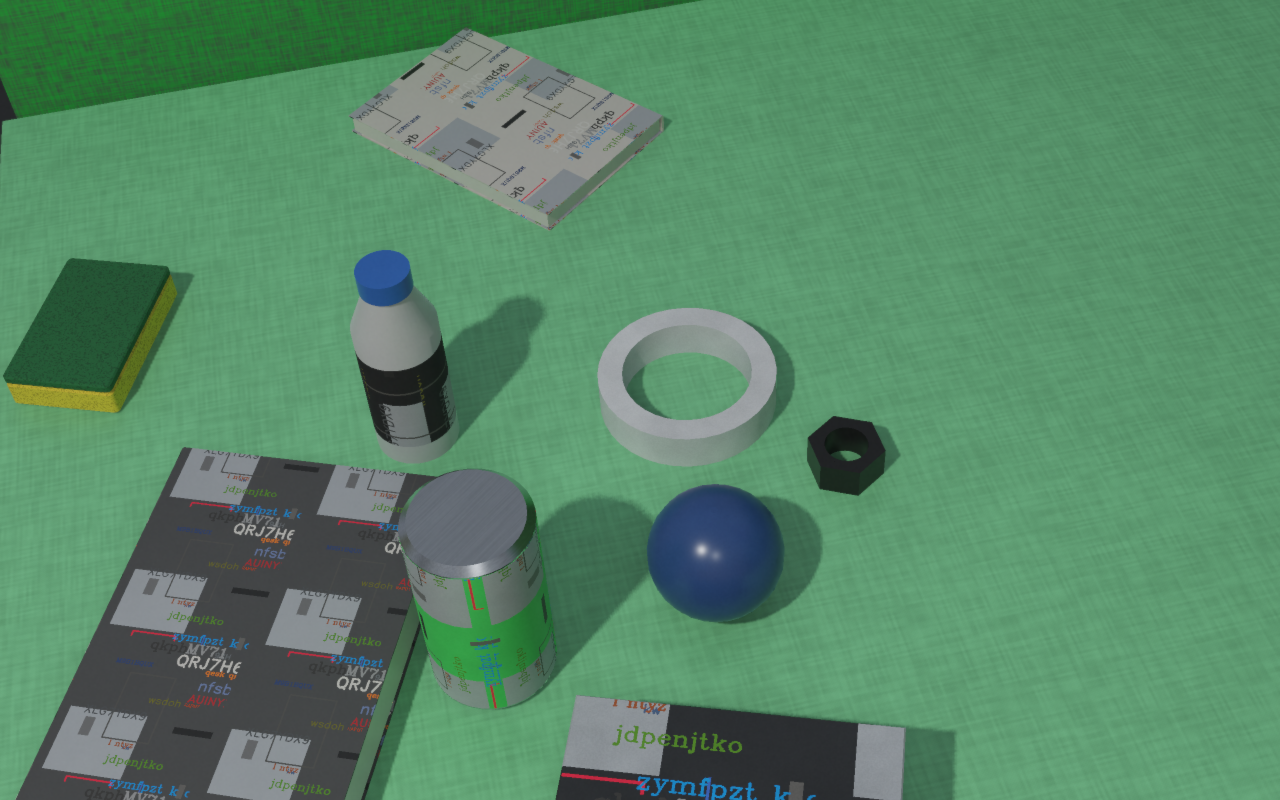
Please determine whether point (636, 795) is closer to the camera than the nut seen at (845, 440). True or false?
True

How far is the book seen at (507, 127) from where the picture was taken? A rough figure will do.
Seen from the camera, the book seen at (507, 127) lies at a depth of 117 cm.

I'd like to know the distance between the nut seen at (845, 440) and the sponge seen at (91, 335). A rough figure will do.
The actual distance between the nut seen at (845, 440) and the sponge seen at (91, 335) is close to 46 cm.

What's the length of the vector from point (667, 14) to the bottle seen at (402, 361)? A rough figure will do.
The direct distance between point (667, 14) and the bottle seen at (402, 361) works out to 46 cm.

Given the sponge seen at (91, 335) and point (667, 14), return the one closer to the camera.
Between the sponge seen at (91, 335) and point (667, 14), the one closer to the camera is the sponge seen at (91, 335).

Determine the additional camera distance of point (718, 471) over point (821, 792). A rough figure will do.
The front-to-back separation from point (821, 792) back to point (718, 471) is 21 cm.

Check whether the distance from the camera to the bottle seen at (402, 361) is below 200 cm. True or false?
True

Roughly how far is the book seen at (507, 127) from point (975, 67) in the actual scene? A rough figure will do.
A string stretched from the book seen at (507, 127) to point (975, 67) would measure 34 cm.

